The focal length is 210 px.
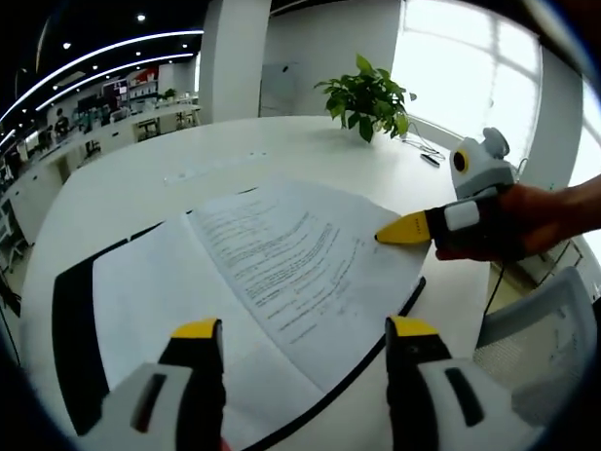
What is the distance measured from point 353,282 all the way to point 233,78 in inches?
114.29

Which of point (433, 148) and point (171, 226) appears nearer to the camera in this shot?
point (171, 226)

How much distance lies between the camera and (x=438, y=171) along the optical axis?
2.203ft

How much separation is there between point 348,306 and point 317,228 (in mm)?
125

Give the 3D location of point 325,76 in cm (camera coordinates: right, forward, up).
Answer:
(33.7, 225.7, 203.6)

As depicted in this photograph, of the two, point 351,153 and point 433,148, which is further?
point 433,148

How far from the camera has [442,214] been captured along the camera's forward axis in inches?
5.92

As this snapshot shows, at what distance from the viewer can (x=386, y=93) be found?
0.638 metres

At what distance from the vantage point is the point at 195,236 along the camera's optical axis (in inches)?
9.84

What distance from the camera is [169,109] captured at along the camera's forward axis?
6.104 ft

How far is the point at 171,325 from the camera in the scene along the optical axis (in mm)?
154

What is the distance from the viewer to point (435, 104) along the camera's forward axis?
159.8cm

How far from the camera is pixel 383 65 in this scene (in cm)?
174.4

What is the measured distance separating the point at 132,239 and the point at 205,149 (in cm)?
40.6

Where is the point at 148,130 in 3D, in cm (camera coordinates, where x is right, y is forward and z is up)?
(-346.5, 335.2, 217.8)

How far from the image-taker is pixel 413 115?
1.841 metres

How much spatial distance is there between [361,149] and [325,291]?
63.5cm

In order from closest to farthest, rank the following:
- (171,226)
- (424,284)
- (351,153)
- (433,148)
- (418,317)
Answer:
(418,317) < (424,284) < (171,226) < (351,153) < (433,148)

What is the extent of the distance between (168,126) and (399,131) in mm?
4770

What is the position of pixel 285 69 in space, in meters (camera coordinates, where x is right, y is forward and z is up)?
(-0.237, 2.538, 2.439)

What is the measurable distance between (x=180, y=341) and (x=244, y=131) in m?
0.829

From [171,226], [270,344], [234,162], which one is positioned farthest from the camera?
[234,162]

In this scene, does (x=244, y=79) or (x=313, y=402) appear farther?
(x=244, y=79)
